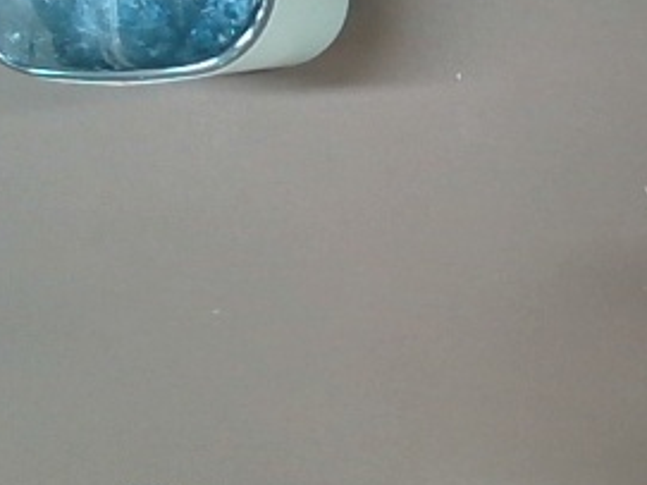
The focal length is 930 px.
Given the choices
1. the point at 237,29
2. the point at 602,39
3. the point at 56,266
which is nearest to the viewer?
the point at 237,29

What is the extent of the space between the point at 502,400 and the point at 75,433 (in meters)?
0.30

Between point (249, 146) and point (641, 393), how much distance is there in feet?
0.98

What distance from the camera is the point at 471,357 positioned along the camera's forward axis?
1.982 feet

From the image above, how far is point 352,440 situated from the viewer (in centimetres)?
63.7

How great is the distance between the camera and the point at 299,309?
2.056ft

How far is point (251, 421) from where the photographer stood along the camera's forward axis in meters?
0.65

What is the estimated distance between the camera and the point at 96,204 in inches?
25.44

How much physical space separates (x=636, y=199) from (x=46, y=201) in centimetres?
38.6

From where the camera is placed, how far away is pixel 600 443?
0.59 meters

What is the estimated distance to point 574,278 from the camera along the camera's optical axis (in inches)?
22.69

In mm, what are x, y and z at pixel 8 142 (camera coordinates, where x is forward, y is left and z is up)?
(652, 201, 67)

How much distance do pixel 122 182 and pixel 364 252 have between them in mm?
164

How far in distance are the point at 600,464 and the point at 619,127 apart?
8.82 inches

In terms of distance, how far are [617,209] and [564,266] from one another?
0.05 m

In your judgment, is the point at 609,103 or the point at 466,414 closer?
the point at 609,103

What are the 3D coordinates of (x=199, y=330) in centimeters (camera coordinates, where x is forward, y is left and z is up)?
(64.7, 7.9, -5.8)

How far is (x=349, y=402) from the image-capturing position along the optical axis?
632 mm

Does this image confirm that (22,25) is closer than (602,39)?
Yes

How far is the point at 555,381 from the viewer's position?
0.59 metres

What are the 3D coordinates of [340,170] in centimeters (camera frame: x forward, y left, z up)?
(60.0, -1.2, 4.6)

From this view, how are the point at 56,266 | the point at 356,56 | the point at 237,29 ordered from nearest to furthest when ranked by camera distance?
the point at 237,29 → the point at 356,56 → the point at 56,266
